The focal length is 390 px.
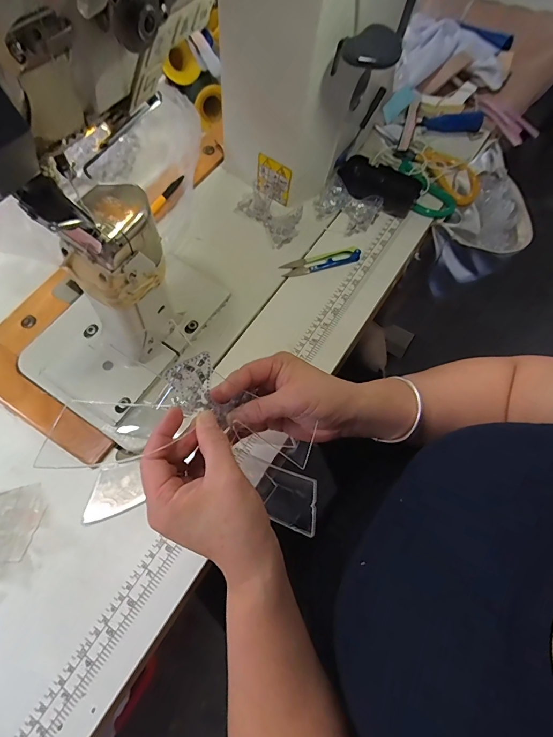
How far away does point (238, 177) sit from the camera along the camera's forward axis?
536 millimetres

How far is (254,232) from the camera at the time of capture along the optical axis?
1.683ft

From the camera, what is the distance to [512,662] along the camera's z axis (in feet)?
0.588

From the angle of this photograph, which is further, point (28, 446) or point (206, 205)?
point (206, 205)

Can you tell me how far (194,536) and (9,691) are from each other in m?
0.226

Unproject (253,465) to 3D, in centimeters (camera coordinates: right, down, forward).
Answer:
(-2.3, 9.8, 39.6)

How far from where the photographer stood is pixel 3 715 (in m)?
0.309

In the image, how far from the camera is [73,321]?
43.4 cm

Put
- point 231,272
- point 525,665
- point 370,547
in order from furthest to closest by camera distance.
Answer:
point 231,272 > point 370,547 > point 525,665

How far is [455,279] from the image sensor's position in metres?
0.613

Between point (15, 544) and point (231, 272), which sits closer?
point (15, 544)

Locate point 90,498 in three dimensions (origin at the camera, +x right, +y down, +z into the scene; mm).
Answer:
(-182, 127, 383)

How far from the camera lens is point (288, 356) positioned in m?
0.346

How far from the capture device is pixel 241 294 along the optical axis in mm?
481

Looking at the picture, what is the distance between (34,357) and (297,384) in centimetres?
29.9

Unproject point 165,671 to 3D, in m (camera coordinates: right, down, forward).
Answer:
(-0.258, 0.703, 0.908)

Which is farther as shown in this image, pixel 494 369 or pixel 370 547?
pixel 494 369

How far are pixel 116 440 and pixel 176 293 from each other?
7.05 inches

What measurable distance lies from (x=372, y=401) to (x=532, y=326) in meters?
1.389

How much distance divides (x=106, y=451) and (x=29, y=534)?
0.319 feet

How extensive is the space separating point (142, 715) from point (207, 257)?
3.258 feet

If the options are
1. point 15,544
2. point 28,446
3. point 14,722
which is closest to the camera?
point 14,722

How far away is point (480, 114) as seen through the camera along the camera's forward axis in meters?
0.592
